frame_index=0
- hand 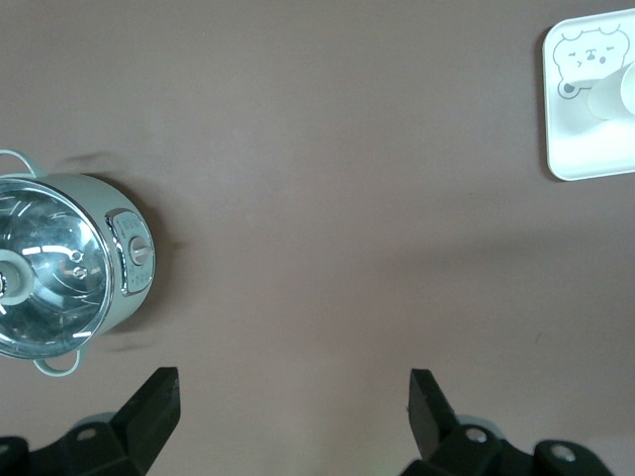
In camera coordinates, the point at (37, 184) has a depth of 0.480m.
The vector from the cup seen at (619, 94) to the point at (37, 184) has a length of 0.739m.
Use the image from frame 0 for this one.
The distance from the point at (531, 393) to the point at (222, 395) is 0.512m.
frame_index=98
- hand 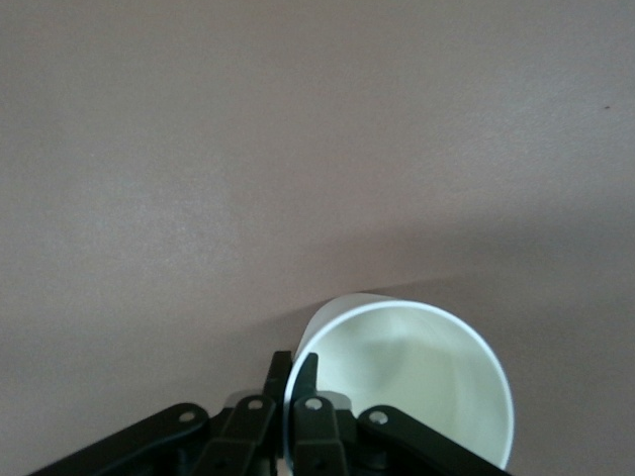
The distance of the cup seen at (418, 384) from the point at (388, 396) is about 0.019m.
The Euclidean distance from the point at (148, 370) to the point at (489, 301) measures 0.183m.
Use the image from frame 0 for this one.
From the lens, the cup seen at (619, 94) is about 0.497m away.
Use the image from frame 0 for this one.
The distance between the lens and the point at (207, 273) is 0.628m.
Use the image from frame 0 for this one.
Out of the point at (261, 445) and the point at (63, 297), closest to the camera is the point at (63, 297).
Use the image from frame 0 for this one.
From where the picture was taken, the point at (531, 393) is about 0.634m away.
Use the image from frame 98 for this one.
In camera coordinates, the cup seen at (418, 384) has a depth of 0.194m.
